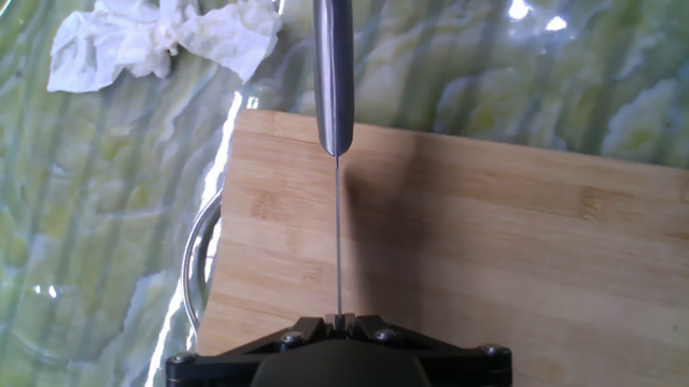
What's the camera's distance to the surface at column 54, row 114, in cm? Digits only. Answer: 41.9
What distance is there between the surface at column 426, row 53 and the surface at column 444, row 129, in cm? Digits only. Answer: 5.5
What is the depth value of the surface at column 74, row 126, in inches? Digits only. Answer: 16.3
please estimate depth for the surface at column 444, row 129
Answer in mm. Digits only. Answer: 333
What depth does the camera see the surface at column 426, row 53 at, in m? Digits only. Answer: 0.337
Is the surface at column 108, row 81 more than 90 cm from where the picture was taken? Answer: no
